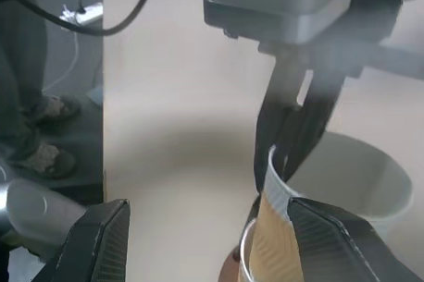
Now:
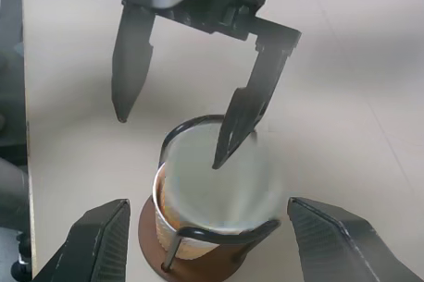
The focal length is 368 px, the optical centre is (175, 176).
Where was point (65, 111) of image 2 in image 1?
[142, 160]
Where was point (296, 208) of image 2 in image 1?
on the gripper
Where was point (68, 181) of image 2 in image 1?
[144, 232]
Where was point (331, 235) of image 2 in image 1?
on the gripper
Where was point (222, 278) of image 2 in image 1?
out of view
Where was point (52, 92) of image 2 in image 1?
[130, 141]
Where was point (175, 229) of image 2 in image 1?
out of view
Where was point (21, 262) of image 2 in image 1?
out of view
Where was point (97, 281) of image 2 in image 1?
on the gripper
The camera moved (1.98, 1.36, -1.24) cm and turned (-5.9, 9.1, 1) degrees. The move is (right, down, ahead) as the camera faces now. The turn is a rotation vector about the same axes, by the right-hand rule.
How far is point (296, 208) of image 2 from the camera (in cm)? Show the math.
Same point in image 1: it moves with the camera, so can't triangulate
Estimated depth ≈ 10.0 cm
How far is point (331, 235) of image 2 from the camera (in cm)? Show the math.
Same point in image 1: it moves with the camera, so can't triangulate
Estimated depth ≈ 7.8 cm
